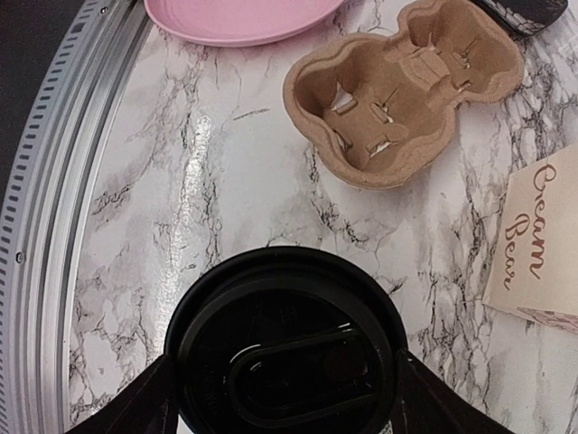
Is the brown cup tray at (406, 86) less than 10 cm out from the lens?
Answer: no
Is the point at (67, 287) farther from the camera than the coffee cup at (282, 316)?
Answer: yes
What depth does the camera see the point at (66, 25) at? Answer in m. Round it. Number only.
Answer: 0.26
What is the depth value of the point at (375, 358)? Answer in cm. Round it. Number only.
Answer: 8
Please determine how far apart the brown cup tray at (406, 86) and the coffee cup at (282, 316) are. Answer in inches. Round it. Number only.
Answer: 7
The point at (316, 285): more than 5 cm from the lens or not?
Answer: yes
